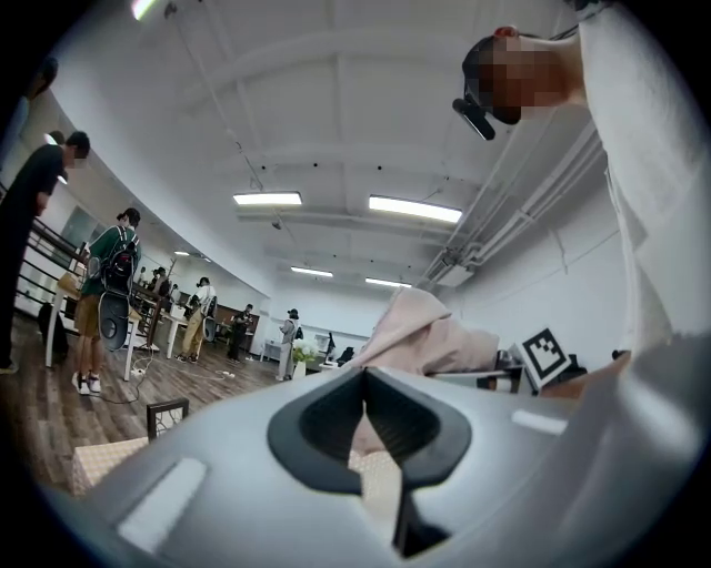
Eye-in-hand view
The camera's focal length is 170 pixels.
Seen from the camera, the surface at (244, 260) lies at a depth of 4.19 meters.
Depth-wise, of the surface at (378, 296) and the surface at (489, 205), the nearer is the surface at (489, 205).
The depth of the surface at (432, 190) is 2.43 meters.
